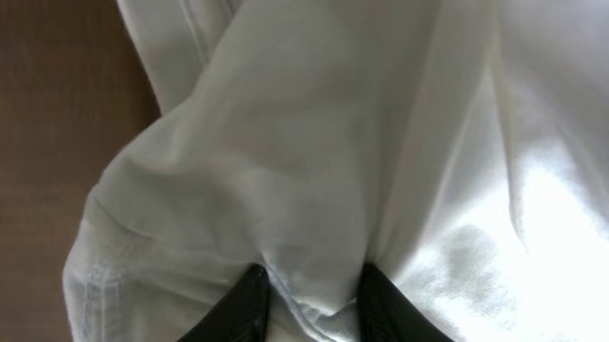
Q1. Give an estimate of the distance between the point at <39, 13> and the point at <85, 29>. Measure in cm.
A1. Approx. 1.0 cm

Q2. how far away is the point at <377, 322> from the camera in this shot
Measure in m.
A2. Approx. 0.071 m

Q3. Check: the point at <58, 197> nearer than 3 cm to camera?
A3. No

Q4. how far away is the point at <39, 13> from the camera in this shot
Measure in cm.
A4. Approx. 6.9 cm

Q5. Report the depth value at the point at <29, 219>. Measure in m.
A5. Approx. 0.086 m

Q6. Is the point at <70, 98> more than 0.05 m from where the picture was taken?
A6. Yes

